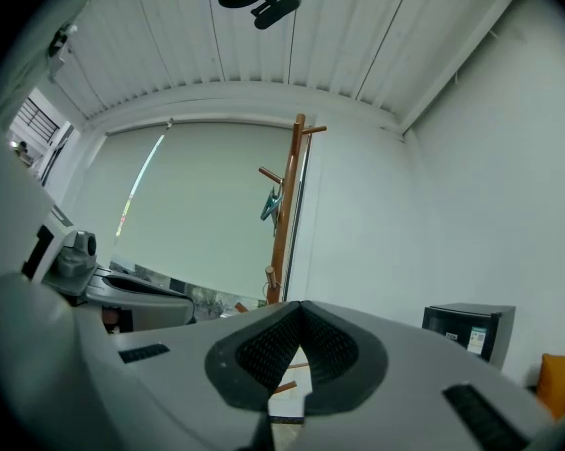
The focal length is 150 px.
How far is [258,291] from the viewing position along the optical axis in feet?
3.386

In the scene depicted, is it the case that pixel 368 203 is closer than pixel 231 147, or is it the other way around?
pixel 368 203

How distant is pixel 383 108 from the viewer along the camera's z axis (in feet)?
3.905

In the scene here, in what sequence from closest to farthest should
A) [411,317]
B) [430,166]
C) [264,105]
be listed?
[411,317], [430,166], [264,105]

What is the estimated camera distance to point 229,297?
115.6cm

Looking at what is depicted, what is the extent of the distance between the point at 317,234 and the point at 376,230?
0.441m

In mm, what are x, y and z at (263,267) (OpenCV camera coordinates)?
(-145, 309, 1077)

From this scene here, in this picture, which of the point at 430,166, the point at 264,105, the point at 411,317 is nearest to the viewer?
the point at 411,317

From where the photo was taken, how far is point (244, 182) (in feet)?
4.122

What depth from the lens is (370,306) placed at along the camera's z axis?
81.0 cm

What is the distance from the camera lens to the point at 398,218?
0.970 metres

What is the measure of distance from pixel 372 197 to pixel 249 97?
1.542m

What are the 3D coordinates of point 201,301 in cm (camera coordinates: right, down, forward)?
(-71.1, 64.7, 114.4)

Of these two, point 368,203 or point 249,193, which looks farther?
point 249,193

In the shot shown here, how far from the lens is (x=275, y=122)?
1424mm

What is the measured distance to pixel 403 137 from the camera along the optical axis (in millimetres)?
1209

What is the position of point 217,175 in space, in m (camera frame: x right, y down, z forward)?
(-0.587, -0.448, 1.275)

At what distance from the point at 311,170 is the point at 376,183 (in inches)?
21.21

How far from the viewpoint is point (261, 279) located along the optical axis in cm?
105.5

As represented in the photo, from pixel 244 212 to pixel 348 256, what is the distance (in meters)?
0.845

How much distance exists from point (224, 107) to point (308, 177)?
1296 millimetres

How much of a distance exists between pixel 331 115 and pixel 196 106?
1.501 meters
